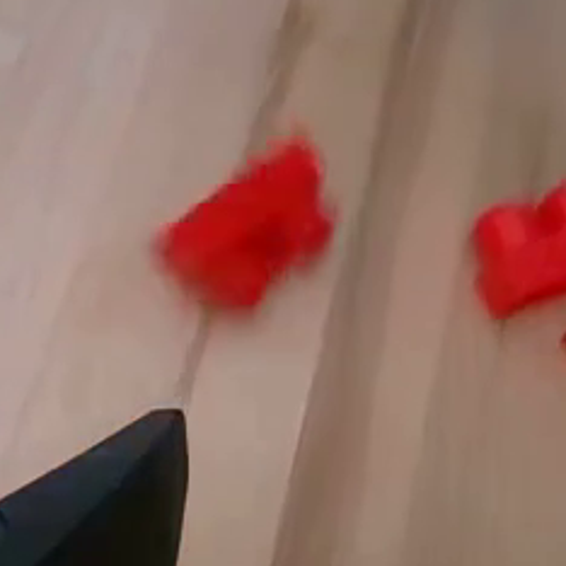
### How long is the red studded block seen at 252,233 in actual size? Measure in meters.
0.062 m

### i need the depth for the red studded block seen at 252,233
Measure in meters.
0.276 m

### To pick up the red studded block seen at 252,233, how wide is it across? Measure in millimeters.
38 mm

